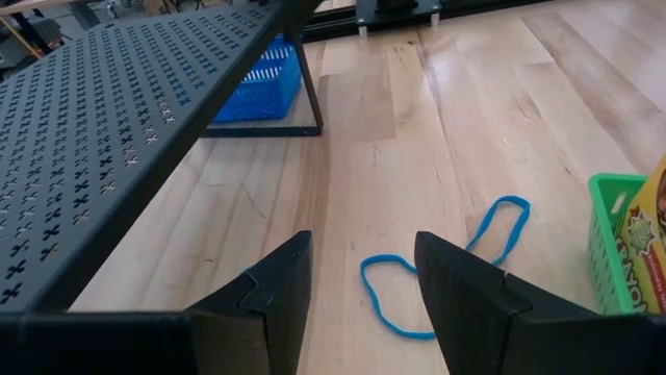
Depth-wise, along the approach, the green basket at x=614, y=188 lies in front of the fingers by 0.08 metres.
